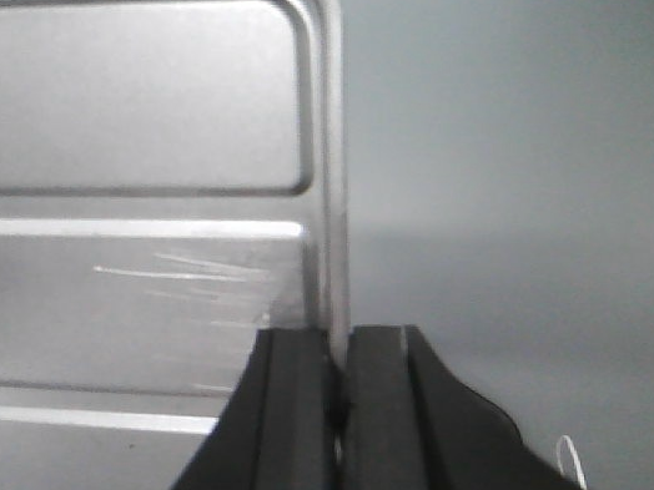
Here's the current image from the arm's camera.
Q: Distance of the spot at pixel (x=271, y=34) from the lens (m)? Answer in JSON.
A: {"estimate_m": 0.109}
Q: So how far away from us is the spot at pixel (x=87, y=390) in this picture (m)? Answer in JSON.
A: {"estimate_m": 0.147}
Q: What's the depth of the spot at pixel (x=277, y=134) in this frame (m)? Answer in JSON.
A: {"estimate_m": 0.114}
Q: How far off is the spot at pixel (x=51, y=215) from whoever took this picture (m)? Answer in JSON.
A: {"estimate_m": 0.130}
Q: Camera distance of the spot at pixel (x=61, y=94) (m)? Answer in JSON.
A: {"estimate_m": 0.119}
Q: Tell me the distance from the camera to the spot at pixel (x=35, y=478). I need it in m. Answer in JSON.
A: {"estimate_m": 0.155}
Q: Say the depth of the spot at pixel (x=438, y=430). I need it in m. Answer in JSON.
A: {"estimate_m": 0.082}
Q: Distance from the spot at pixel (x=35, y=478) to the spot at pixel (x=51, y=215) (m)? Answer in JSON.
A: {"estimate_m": 0.069}
